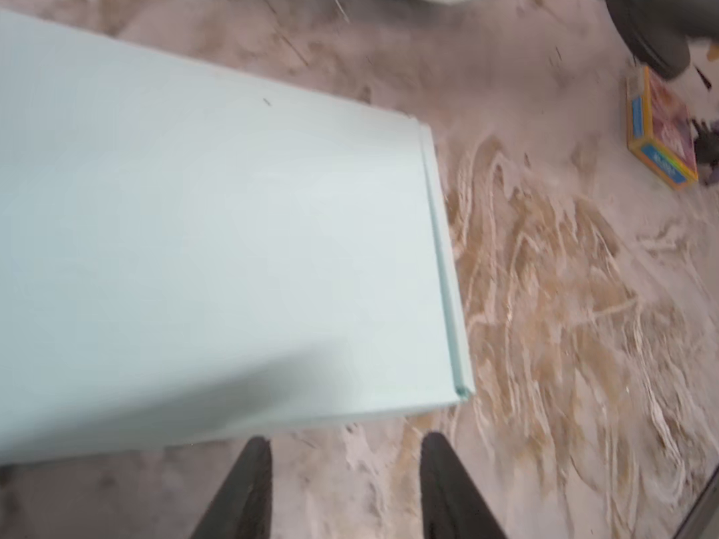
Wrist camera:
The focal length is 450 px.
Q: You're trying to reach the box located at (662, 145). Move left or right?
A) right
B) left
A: A
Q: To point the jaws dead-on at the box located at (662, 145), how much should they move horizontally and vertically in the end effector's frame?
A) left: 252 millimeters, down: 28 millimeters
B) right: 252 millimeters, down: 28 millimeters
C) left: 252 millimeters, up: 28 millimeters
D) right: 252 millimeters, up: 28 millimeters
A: B
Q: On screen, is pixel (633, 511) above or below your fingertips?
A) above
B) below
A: B
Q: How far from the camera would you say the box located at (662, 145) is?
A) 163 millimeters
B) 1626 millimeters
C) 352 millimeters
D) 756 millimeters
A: C
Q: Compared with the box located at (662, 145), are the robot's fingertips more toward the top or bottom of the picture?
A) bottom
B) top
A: A
